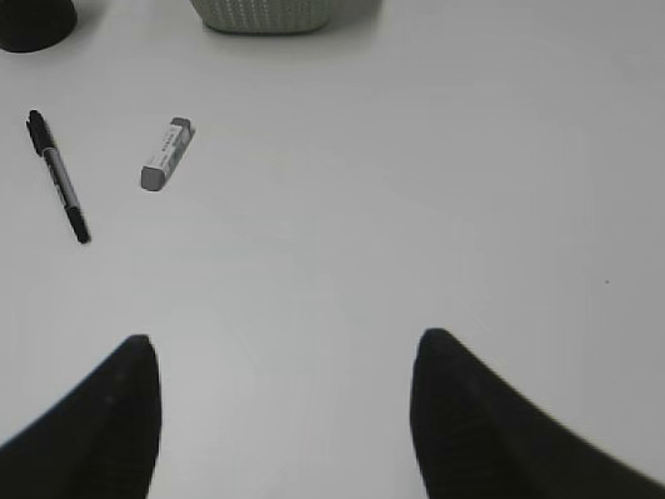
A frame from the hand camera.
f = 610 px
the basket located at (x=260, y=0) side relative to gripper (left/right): left
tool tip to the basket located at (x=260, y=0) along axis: 429 millimeters
